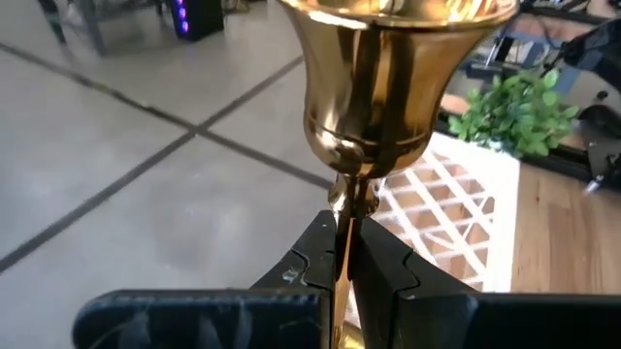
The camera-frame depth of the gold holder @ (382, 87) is 6.7cm.
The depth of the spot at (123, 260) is 135.3cm.
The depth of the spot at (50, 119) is 205.6cm.
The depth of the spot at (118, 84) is 241.7cm.
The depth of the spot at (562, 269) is 41.6cm.
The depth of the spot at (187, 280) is 129.6cm.
